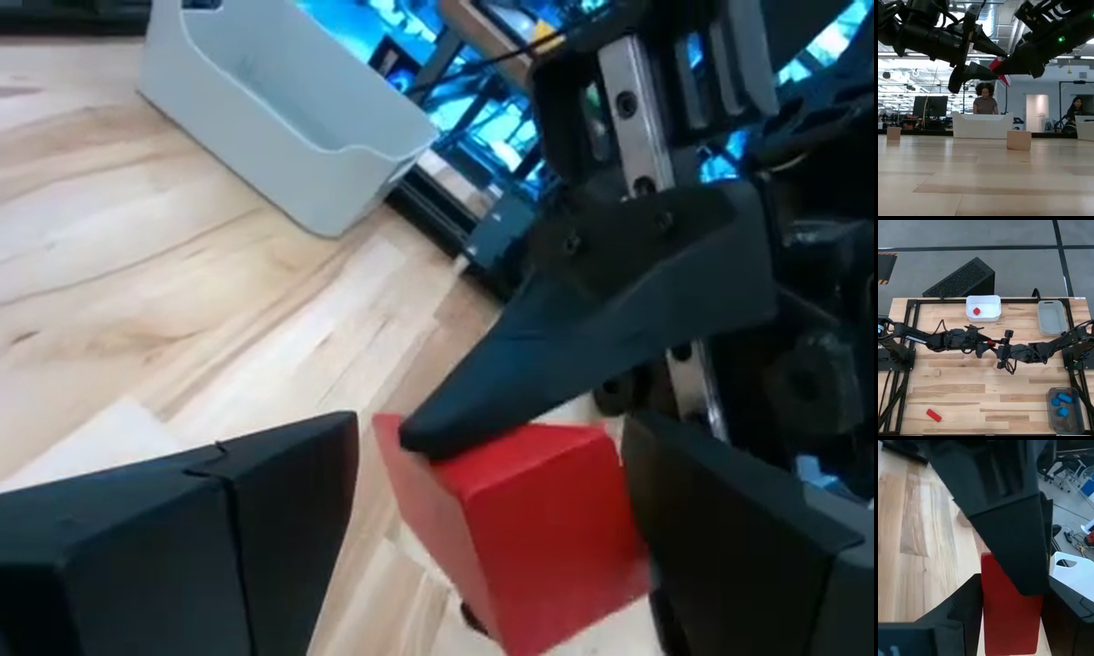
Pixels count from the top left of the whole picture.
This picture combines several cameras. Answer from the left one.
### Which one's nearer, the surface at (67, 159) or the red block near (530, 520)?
red block near (530, 520)

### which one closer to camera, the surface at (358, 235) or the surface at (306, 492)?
surface at (306, 492)

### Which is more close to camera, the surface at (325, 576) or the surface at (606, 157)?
surface at (325, 576)

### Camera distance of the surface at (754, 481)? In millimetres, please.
74

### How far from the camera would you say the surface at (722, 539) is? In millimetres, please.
74

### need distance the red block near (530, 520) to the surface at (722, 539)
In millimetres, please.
26

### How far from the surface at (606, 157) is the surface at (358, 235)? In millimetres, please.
327

